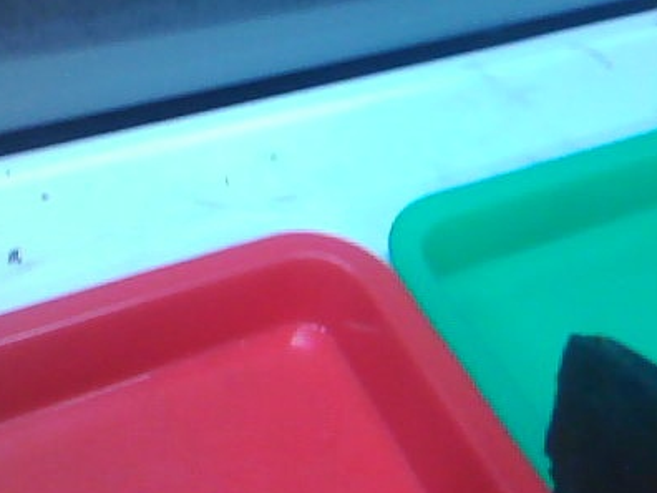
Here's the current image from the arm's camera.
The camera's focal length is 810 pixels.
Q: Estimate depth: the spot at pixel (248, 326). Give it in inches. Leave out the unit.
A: 12.5
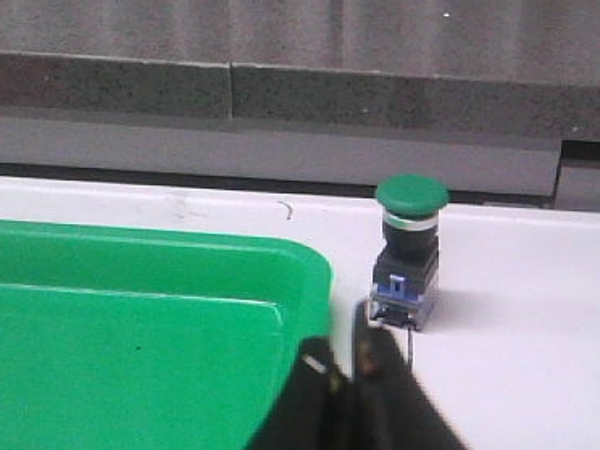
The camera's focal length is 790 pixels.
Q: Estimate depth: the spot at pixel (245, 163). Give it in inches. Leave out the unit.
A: 22.5
